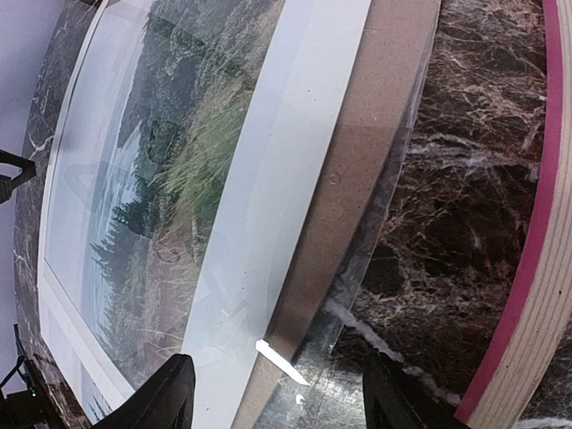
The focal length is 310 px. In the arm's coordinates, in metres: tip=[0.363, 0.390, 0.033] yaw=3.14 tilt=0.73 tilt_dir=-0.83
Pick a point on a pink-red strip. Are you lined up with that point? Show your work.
Pink-red strip: pixel (483, 370)
Where the gripper would land if it went straight down: (300, 355)
Error right in the image: about 0.066 m
Error up in the image: about 0.000 m
Image right, in the arm's axes = (cos(yaw), sin(yaw)) = (cos(3.14), sin(3.14)) = (-1.000, 0.002)
Image up, in the arm's axes = (-sin(yaw), cos(yaw)) = (-0.002, -1.000)
Move = error right * image right + error up * image up = 0.066 * (-1.000, 0.002) + 0.000 * (-0.002, -1.000) = (-0.066, 0.000) m
Target = tip + move = (0.363, 0.390) + (-0.066, 0.000) = (0.297, 0.390) m
Length of the move = sqrt((-0.066)^2 + 0.000^2) = 0.066 m
Lined up (within 0.02 m)? 0.066 >= 0.02, so no
